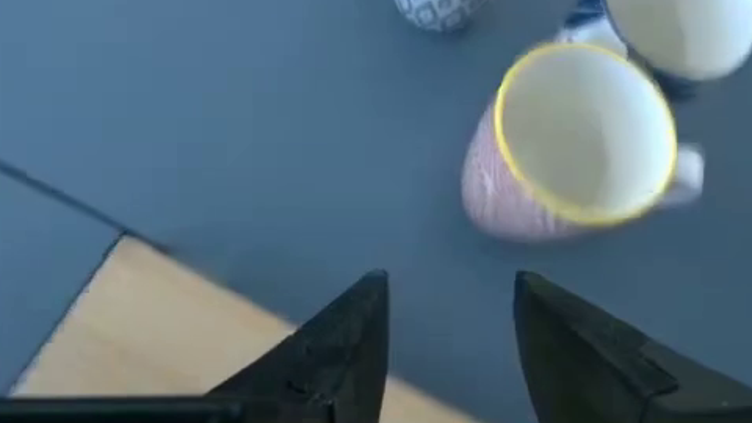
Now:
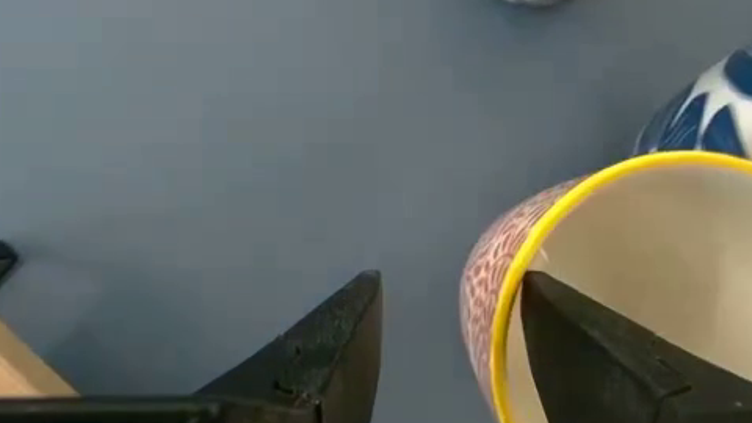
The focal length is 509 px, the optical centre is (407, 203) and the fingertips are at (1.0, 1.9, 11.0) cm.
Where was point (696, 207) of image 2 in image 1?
[569, 86]
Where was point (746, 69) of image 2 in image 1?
[573, 17]
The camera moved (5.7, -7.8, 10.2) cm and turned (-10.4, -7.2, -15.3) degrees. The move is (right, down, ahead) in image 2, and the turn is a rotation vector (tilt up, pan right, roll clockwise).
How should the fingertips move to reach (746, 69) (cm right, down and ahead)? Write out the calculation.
In image 1: (573, 17)
Lens distortion: small
Corrected for the turn = (573, 17) rotated by (10.4, 7.2, 15.3) degrees = (728, -41)
Disparity in y = -41 − 69 = -110 px
Pixels from centre = -41 − 203 = -244 px
Depth = (focal length × move down − pixels from centre × move ahead) / disparity = (509 × (-7.8) − (-244) × 10.2) / (-110) = (-3970.2 − (-2488.8)) / (-110) = -1481.4 / (-110) = 13.5 cm
Right of the camera = (x − centre x) × depth / focal length = (746 − 407) × 13.5 / 509 = 9.0 cm
Down from the camera = (y − centre y) × depth / focal length = (69 − 203) × 13.5 / 509 = -3.6 cm
Offset = (right, down, depth) − fingertips = (9.0, -3.6, 13.5) − (1.0, 1.9, 11.0) = (8.0, -5.5, 2.5) cm
Would the fingertips close on that exact spot? no
